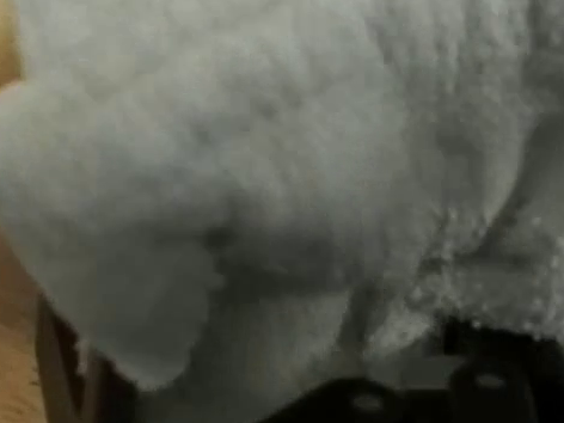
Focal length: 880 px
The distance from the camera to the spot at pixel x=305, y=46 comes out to thirteen centimetres.
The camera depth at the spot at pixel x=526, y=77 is thirteen centimetres.
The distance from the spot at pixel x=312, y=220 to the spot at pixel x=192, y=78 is three centimetres.
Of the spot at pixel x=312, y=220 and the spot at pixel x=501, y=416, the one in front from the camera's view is the spot at pixel x=501, y=416.
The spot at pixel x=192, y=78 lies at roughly thirteen centimetres from the camera.
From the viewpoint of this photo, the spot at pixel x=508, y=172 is fourteen centimetres away.
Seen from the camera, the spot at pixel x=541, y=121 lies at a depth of thirteen centimetres.
